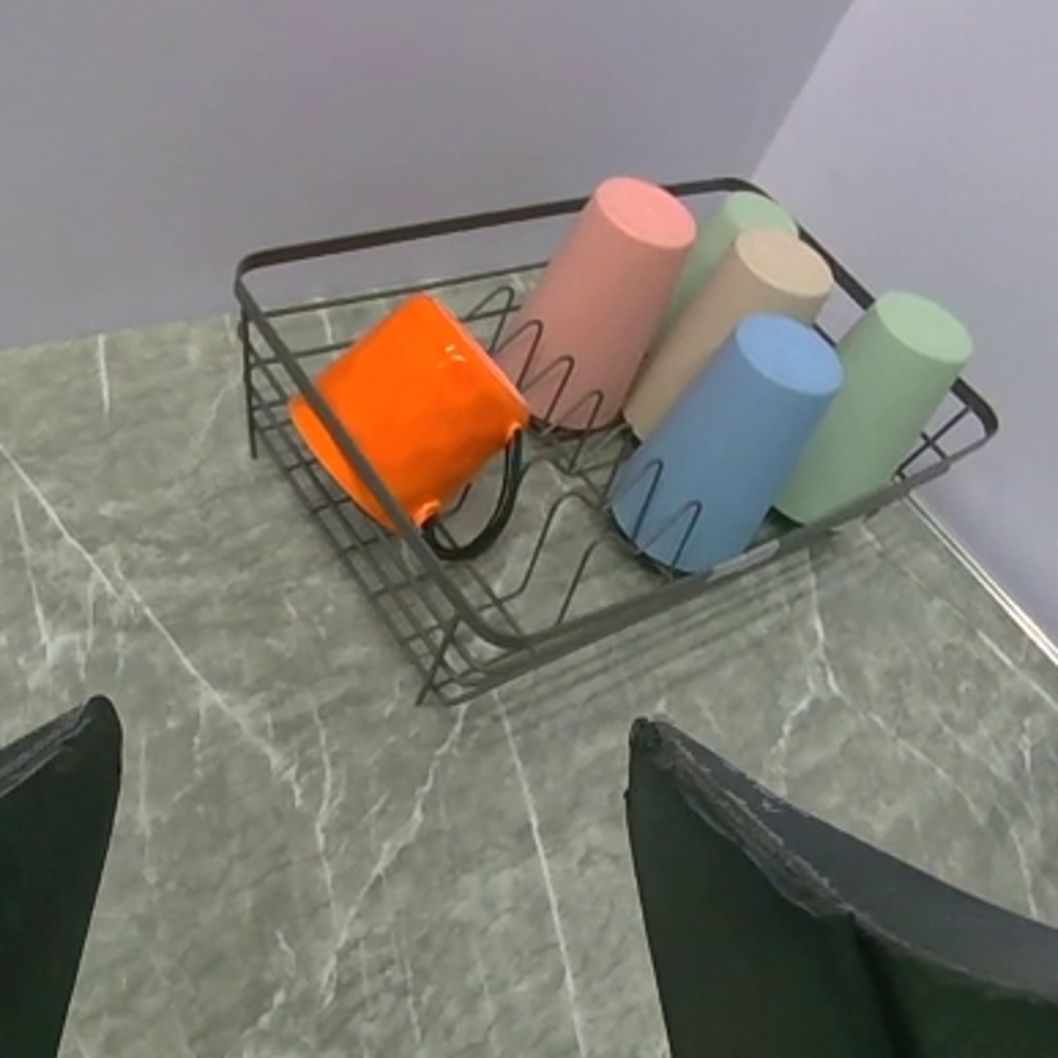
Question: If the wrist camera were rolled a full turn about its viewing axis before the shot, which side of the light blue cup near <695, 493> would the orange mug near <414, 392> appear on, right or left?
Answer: left

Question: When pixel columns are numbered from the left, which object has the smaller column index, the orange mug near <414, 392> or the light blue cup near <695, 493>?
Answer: the orange mug

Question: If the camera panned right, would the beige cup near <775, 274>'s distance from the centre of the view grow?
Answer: no

